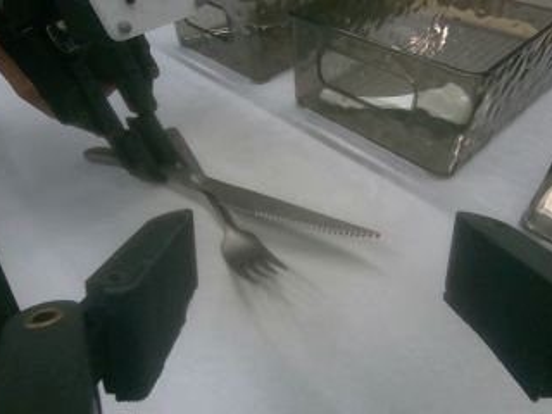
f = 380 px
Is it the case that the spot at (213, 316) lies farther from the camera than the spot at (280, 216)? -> no
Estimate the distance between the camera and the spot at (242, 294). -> 204 millimetres
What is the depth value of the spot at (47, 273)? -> 223 millimetres
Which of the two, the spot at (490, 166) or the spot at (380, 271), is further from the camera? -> the spot at (490, 166)
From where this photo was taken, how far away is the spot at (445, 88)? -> 212 millimetres
